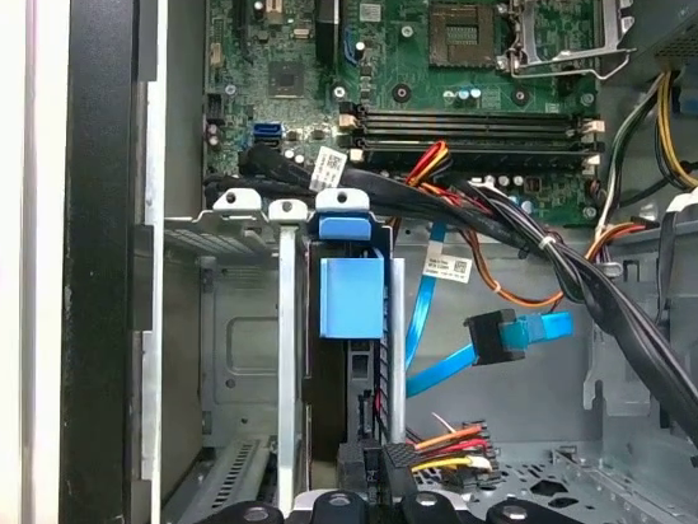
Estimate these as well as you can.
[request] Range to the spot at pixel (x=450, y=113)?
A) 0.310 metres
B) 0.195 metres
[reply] A) 0.310 metres
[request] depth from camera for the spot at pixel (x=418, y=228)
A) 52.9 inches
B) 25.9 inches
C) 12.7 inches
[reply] C) 12.7 inches
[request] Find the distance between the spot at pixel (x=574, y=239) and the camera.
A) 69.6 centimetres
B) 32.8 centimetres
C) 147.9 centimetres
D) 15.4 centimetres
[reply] B) 32.8 centimetres
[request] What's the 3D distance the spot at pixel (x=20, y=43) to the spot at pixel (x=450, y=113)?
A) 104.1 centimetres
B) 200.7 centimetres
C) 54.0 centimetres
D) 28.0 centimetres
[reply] D) 28.0 centimetres
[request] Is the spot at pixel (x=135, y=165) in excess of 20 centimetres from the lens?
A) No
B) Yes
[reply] A) No
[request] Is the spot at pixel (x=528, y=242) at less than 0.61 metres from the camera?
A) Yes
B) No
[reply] A) Yes
